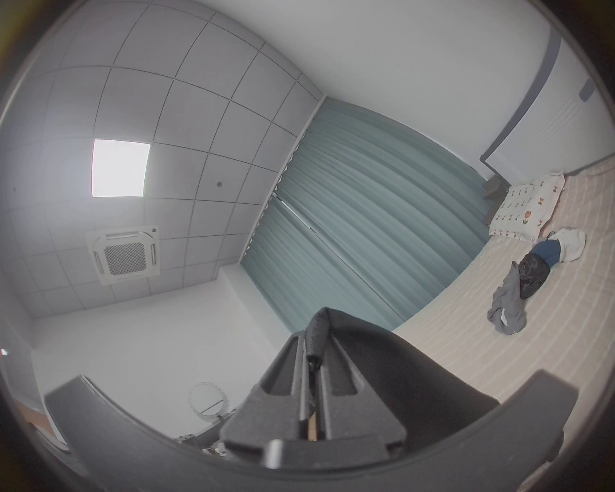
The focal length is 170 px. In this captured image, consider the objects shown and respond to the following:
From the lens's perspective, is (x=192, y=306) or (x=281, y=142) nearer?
(x=281, y=142)

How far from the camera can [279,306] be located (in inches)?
109.09

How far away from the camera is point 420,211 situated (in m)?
1.475

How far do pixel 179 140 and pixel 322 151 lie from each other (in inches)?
66.18

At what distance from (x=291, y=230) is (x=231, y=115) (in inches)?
65.45

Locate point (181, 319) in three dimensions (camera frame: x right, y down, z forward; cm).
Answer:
(-205.0, 120.2, 218.0)

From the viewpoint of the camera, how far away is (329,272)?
2.148 metres

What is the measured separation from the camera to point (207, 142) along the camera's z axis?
1405mm

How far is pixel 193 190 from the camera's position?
5.492ft

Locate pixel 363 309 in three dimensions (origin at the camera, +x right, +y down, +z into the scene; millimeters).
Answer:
(696, 779, 1923)

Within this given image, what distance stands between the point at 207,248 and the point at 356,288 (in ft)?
7.625

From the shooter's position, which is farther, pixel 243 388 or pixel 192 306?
pixel 192 306

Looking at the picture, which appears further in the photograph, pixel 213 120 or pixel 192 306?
pixel 192 306

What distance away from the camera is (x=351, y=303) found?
2008 millimetres

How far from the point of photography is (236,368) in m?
2.066

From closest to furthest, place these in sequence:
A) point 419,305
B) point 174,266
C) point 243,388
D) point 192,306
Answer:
point 419,305 → point 243,388 → point 174,266 → point 192,306

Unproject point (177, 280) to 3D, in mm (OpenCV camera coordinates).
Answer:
(-2235, 594, 2387)

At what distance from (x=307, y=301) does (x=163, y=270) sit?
228.9 centimetres

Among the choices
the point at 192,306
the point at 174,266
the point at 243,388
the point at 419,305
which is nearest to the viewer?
the point at 419,305

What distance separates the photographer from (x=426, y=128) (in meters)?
1.168

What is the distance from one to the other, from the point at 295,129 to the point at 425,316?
2621 mm

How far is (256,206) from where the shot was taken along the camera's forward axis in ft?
8.522

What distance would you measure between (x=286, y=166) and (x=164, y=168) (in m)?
1.657
